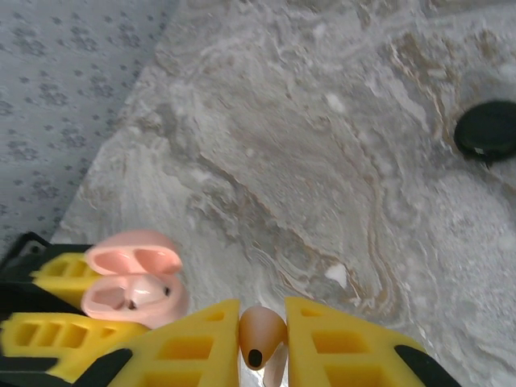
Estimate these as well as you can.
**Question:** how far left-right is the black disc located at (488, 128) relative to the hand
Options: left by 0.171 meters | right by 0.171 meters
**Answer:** right by 0.171 meters

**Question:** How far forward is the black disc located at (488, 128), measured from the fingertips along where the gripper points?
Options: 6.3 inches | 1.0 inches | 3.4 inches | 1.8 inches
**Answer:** 6.3 inches

